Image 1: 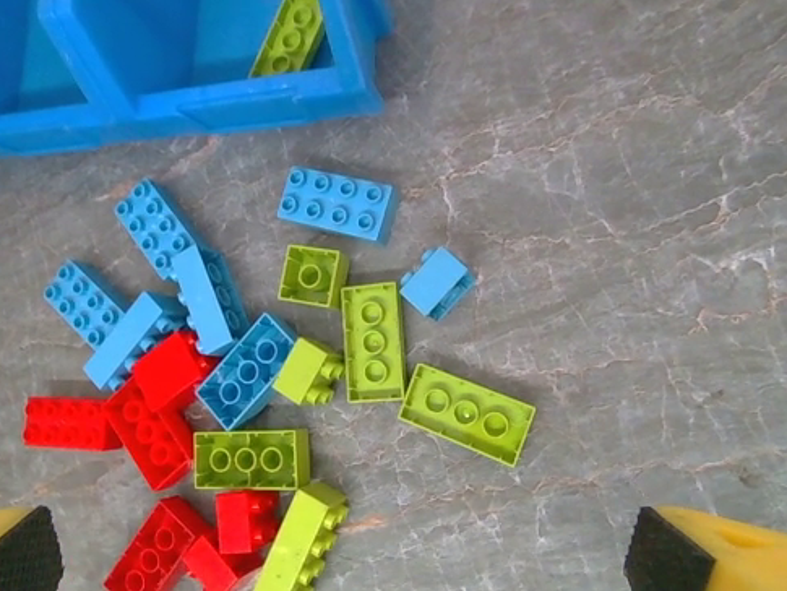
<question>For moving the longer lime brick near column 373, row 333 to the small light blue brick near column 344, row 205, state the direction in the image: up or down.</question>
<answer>up</answer>
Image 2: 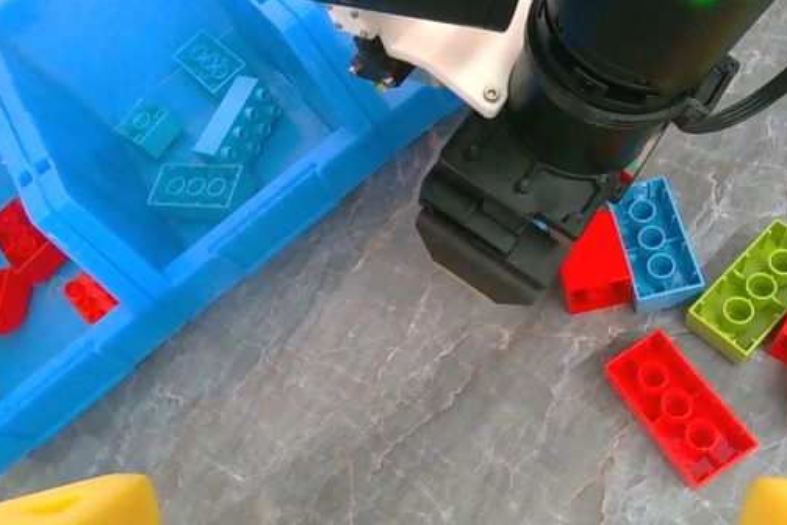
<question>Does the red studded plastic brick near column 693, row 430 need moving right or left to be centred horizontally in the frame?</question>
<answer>left</answer>
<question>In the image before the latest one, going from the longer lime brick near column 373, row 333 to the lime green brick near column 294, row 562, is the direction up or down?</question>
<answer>down</answer>
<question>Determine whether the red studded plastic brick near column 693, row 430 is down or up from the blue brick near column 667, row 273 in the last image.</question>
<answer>down</answer>
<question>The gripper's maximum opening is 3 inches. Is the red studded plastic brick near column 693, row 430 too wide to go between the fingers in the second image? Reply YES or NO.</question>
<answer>NO</answer>
